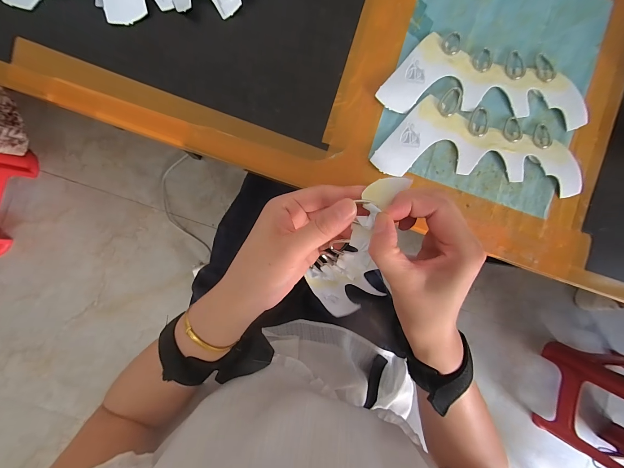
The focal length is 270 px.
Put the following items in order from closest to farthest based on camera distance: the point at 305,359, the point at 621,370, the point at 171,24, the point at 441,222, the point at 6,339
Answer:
the point at 441,222
the point at 171,24
the point at 305,359
the point at 6,339
the point at 621,370

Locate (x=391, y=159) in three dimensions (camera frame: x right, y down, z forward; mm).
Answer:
(82, -76, 276)

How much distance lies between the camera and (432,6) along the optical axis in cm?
28.3

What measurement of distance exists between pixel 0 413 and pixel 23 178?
80.4 cm

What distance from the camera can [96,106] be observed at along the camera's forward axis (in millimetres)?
262

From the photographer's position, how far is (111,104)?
0.854 feet

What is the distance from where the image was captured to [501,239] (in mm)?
289

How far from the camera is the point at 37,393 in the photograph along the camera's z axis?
0.919 m

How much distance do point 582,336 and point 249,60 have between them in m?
1.567

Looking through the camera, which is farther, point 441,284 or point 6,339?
point 6,339

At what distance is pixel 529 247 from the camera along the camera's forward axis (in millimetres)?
291

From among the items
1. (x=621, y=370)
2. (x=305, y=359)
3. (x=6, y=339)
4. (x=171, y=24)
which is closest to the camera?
(x=171, y=24)

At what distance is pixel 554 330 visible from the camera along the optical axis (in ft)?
3.498

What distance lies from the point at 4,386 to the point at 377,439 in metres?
1.328

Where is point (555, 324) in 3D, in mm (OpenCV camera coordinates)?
(963, 359, 1062)

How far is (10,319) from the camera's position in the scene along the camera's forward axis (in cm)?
92.4

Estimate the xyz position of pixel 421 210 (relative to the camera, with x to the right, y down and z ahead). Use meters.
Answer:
(0.076, -0.016, 0.186)

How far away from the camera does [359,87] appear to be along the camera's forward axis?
278mm

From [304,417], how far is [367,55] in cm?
36.2

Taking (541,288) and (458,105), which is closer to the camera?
(458,105)

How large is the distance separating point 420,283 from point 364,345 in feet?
0.824

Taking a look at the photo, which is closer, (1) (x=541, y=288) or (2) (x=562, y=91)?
(2) (x=562, y=91)

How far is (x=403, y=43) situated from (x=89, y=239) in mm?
1146
